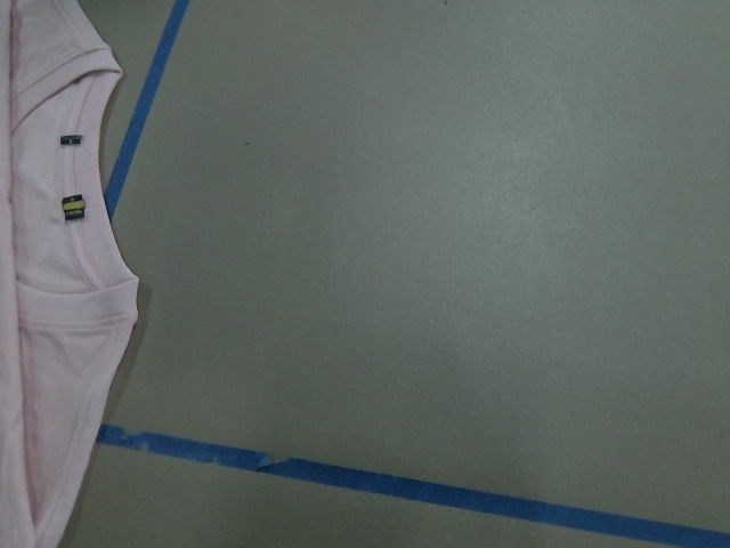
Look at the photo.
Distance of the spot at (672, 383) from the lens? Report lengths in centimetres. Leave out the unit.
29

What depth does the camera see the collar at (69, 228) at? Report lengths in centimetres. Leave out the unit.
32

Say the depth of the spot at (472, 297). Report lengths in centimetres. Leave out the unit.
31

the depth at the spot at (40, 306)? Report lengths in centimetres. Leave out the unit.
30

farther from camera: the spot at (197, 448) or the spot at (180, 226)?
spot at (180, 226)

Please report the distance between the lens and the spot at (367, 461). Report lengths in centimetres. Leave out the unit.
28

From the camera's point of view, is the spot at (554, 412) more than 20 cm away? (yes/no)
Yes.

